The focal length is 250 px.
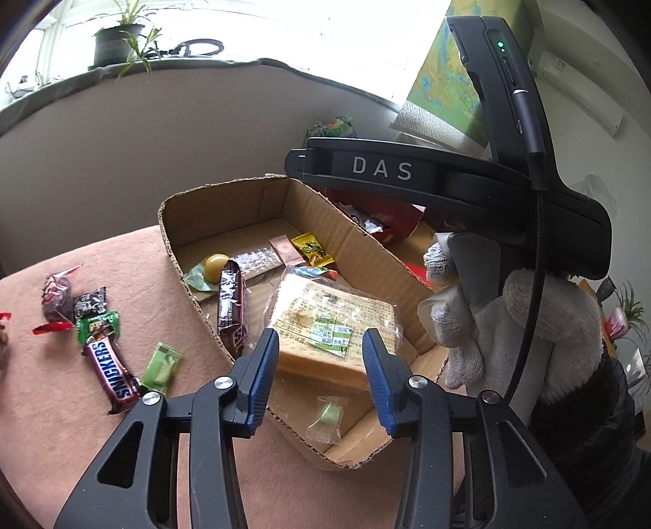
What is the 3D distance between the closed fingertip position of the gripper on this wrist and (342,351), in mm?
54

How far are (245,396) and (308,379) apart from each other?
116 millimetres

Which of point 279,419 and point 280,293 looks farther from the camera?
point 280,293

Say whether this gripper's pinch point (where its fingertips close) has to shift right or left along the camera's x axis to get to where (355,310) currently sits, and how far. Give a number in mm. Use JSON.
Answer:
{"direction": "right", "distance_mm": 29}

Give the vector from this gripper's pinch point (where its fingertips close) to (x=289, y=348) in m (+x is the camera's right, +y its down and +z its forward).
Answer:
(-0.022, 0.019, 0.037)

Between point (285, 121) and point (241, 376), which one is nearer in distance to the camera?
point (241, 376)

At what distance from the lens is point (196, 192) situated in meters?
0.218

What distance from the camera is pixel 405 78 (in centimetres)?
154.3

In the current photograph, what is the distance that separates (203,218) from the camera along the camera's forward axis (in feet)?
0.796

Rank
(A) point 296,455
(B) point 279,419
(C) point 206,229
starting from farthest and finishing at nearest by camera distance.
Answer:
(C) point 206,229 > (A) point 296,455 > (B) point 279,419

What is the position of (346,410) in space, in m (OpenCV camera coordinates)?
(0.019, 0.106, 0.169)

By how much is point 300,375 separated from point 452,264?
13.0 centimetres

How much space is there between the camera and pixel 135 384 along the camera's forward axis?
0.130 m

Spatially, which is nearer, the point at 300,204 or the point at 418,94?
the point at 300,204

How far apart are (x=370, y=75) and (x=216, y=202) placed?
6.517 feet

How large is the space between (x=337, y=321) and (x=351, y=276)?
0.299ft

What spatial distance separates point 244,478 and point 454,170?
20.4cm

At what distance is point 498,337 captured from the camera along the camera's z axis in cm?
9.2

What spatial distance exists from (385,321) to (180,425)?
0.570 ft

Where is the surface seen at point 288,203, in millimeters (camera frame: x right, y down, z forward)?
(-41, -86, 308)

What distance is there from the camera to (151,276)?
208 millimetres

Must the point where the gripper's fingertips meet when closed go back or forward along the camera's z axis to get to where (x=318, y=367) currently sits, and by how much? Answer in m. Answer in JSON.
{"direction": "forward", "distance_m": 0.036}

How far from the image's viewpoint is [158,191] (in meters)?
0.591

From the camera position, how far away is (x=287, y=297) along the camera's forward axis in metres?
0.191

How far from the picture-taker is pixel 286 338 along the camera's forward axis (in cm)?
17.3

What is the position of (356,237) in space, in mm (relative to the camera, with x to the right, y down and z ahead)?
(37, -34, 257)

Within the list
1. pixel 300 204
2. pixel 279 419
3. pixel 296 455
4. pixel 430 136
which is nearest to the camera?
pixel 279 419
